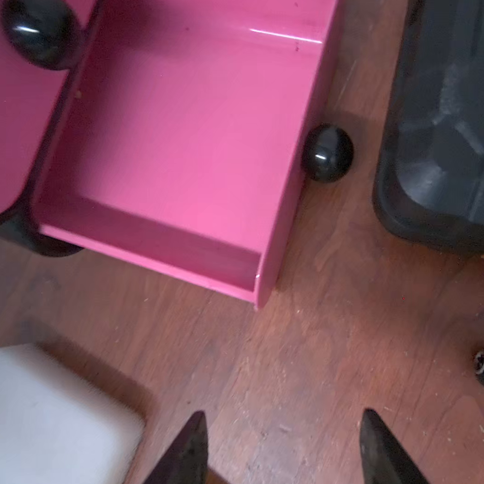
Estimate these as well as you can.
Distance the end effector must still advance to come level with the black knob near (327, 157)?
A. 6.7 centimeters
B. 11.5 centimeters
B
how far ahead of the gripper tips is the white sponge along its axis
A. 6.1 centimeters
B. 10.8 centimeters
A
how much left or right till im lined up with the white sponge
A. 15.1 centimeters to the right
B. 15.1 centimeters to the left
B
